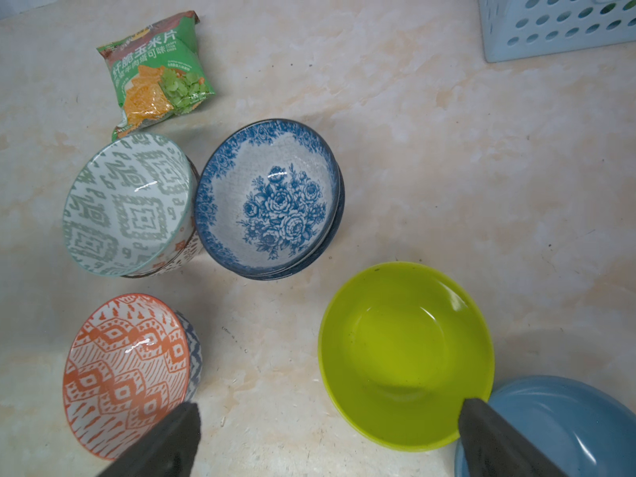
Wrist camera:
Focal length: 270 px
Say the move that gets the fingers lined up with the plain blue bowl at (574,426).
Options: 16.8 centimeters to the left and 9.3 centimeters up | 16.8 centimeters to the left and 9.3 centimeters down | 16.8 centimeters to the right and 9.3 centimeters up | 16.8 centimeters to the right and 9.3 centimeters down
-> 16.8 centimeters to the right and 9.3 centimeters down
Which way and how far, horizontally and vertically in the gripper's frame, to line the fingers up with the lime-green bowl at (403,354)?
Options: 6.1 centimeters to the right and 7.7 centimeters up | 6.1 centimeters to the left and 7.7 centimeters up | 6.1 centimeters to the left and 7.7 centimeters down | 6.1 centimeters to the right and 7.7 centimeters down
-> 6.1 centimeters to the right and 7.7 centimeters down
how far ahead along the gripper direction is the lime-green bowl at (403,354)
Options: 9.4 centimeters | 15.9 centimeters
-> 9.4 centimeters
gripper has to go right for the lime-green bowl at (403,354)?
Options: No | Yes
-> Yes
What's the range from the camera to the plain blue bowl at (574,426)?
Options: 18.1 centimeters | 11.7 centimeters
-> 18.1 centimeters
